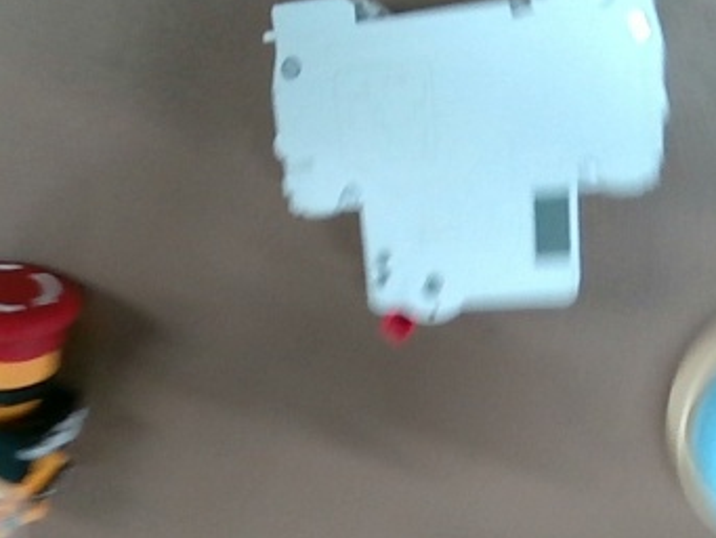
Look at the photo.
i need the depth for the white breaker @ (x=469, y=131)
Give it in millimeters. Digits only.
169
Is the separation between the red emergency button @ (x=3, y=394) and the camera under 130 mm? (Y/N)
N
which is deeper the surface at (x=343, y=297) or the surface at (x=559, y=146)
surface at (x=343, y=297)
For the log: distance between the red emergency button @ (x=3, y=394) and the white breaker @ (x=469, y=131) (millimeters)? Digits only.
139
